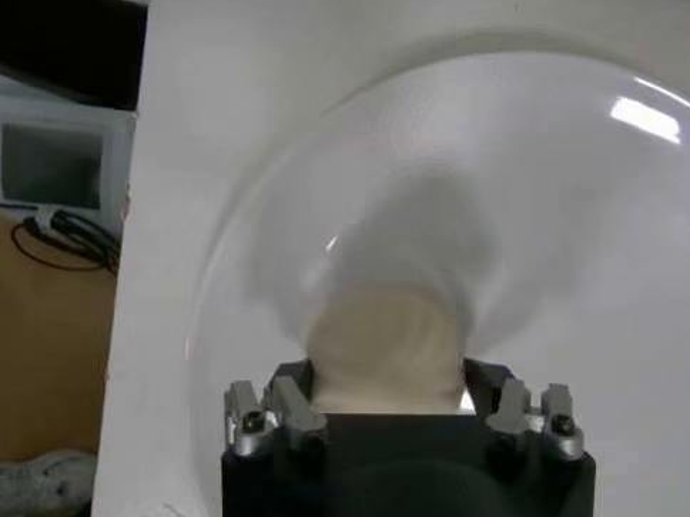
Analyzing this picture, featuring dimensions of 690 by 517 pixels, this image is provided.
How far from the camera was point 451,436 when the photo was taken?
5.81 inches

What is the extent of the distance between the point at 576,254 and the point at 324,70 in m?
0.162

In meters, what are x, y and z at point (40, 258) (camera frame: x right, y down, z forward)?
(-0.622, 0.000, 0.984)

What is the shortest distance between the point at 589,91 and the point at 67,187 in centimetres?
82.1

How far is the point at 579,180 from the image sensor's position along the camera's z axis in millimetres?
224

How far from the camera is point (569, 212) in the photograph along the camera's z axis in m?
0.228

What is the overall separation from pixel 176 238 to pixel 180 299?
1.29 inches

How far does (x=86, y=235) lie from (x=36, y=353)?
0.362m

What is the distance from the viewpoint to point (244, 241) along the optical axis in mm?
227

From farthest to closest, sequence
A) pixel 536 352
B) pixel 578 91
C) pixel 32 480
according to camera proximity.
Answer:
pixel 32 480 → pixel 536 352 → pixel 578 91

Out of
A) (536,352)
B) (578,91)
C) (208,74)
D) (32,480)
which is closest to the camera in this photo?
(578,91)

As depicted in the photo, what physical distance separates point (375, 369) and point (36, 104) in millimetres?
810

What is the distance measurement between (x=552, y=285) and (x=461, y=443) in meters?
0.120

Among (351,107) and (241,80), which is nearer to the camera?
(351,107)

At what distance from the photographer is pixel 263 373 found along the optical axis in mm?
239

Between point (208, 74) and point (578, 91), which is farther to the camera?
point (208, 74)

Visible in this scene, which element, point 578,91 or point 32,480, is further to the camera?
point 32,480

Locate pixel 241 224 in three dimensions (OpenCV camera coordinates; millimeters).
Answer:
(-49, -16, 225)

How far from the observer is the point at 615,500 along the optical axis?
0.231 m

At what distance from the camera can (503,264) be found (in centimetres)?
23.3

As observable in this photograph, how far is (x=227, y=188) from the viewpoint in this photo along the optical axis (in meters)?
0.252

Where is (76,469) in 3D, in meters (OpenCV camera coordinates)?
(-0.551, 0.434, 0.982)

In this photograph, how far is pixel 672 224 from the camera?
221mm
